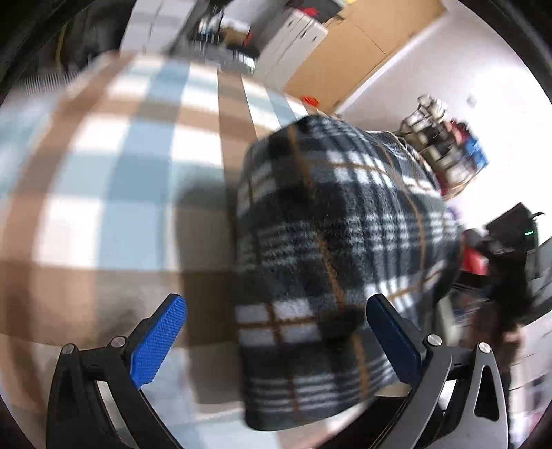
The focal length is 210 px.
> How far from the camera would you say the dark plaid fleece garment near (342, 249) is in inches?
roughly 3.8 inches
> Could you estimate how far point (309, 190) is from the camera in inches?
roughly 3.9 inches
> Can you estimate how far point (322, 342) is from point (155, 335) in inches?
roughly 3.0 inches
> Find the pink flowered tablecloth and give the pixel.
not visible
